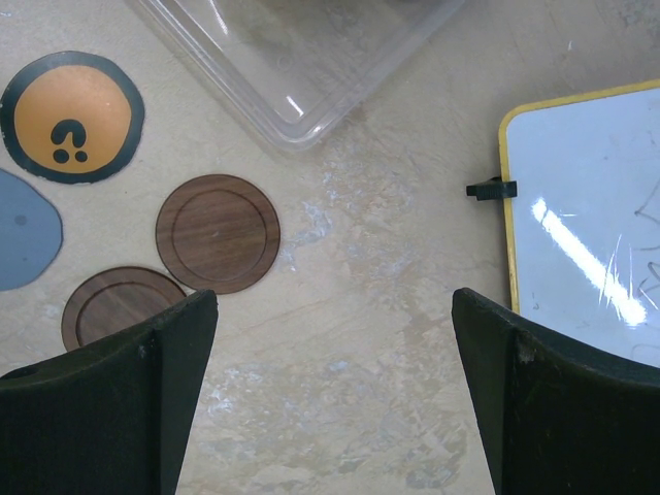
[request] Is the blue-grey coaster at (31, 222) on the gripper's right or left side? Tell me briefly.
[reply] It's left for the blue-grey coaster at (31, 222).
[request] Moving forward 300 millimetres along where it's aimed, does the hand stay short of the blue-grey coaster at (31, 222)? (yes/no)
[reply] no
